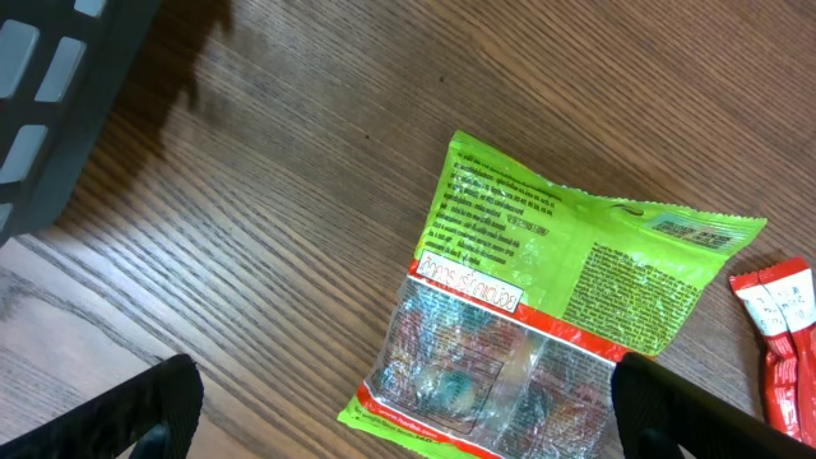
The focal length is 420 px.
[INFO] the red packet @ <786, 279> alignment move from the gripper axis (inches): right: 7.4, down: 1.5
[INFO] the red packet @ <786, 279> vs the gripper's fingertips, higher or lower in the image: higher
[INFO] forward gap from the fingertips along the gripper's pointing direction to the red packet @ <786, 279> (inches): 4.0
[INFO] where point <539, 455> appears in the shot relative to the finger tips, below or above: below
